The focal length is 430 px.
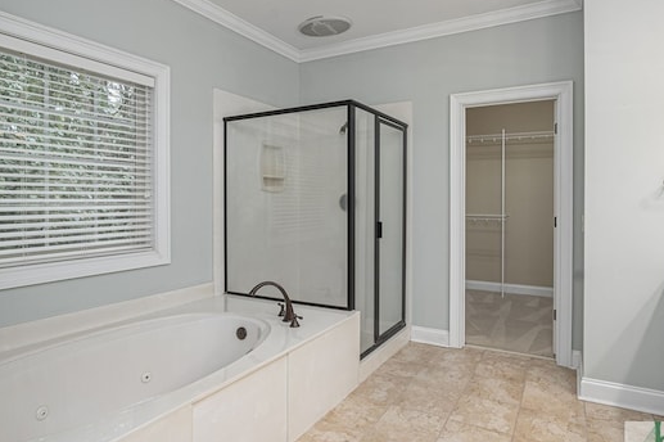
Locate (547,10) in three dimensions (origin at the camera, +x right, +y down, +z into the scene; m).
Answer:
(1.51, -1.47, 2.90)

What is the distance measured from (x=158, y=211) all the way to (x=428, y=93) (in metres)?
2.21

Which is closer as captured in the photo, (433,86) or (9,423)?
(9,423)

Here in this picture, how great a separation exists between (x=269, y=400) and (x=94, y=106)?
182 centimetres

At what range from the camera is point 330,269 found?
2910mm

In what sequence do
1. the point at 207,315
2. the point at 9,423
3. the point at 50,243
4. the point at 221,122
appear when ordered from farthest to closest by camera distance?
the point at 221,122
the point at 207,315
the point at 50,243
the point at 9,423

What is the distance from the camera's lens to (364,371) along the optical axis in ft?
9.40

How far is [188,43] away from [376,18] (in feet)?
4.51

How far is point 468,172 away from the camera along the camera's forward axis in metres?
5.42

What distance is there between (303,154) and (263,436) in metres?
1.74

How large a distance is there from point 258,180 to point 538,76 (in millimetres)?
2145

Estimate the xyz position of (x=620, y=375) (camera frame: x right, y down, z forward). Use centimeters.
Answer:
(163, 87, 242)

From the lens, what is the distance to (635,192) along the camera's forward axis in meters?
2.31

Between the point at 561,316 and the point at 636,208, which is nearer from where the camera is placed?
the point at 636,208

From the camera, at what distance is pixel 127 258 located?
2.55 m

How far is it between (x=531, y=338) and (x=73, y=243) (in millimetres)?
3398

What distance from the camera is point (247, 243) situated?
317 centimetres

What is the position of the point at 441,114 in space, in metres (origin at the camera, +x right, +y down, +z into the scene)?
(0.87, -0.85, 3.37)

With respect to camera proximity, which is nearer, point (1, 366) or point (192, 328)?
point (1, 366)

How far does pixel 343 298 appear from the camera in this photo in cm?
283

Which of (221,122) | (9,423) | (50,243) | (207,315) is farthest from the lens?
(221,122)

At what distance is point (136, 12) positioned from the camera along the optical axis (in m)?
2.54

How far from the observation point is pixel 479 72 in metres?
3.21
